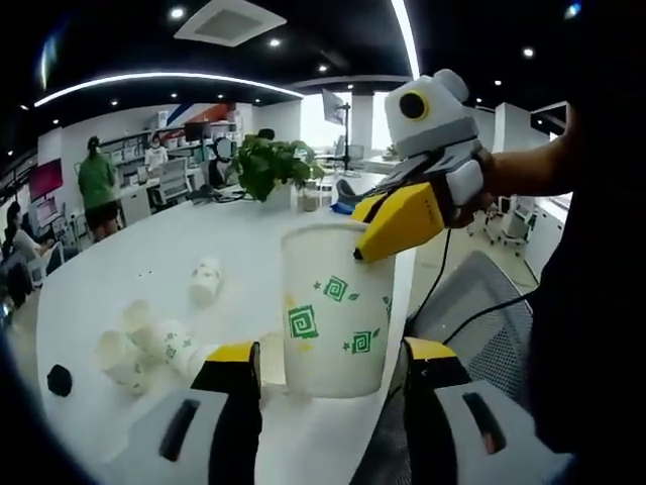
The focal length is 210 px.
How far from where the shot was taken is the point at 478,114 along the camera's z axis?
351.5 cm

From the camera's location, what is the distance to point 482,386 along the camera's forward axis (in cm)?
4.7

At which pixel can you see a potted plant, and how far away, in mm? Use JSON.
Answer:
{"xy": [263, 167], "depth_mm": 706}

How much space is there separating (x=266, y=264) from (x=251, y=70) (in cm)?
507.2

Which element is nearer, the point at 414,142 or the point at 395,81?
the point at 414,142

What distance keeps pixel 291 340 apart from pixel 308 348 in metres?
0.011

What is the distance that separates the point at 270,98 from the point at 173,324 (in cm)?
704.0

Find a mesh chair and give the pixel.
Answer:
(502, 349)

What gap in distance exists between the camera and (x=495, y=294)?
19.2 centimetres

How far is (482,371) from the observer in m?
0.148

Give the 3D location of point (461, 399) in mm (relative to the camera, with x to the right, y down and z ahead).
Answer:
(43, 51, 44)

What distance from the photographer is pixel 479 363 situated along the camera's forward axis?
0.159m

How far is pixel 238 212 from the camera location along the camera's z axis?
842mm

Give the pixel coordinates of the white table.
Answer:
(120,262)

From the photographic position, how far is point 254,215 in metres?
0.800

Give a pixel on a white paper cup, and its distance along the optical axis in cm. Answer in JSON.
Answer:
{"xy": [337, 312], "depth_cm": 9.0}

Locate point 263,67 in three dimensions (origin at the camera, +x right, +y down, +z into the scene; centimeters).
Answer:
(-139.7, -383.0, 334.3)

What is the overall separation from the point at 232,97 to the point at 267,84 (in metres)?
1.433

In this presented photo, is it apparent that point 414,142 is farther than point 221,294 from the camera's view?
No

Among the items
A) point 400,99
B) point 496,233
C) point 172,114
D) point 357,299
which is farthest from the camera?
point 172,114

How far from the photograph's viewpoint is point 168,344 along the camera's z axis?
0.197 meters
